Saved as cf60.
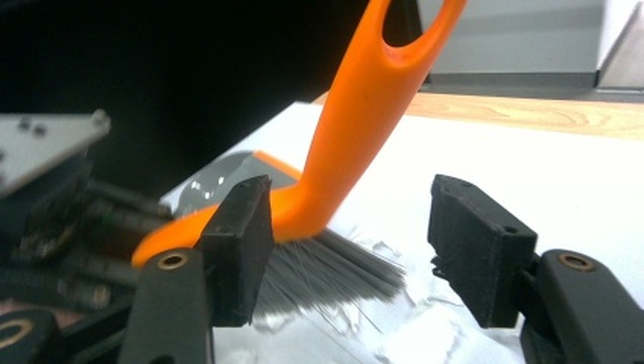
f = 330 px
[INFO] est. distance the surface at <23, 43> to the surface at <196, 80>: 30.7 cm
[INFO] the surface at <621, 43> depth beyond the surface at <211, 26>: 58.7 cm
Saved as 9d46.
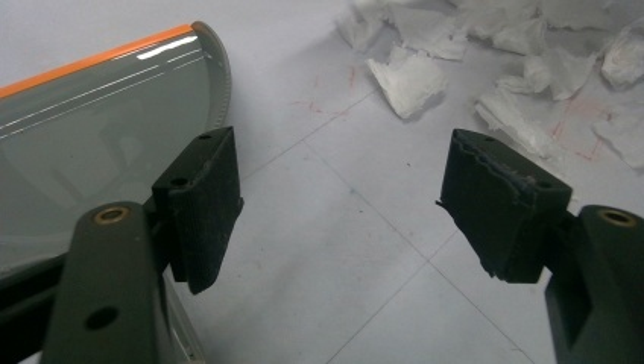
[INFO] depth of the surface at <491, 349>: 13.7 cm
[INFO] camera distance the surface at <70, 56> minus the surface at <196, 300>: 7.2 cm
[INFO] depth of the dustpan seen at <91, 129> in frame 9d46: 18.7 cm
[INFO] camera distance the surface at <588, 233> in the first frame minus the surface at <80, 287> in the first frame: 9.0 cm
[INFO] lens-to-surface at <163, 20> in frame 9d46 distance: 24.0 cm
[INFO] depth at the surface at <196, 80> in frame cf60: 78.6 cm
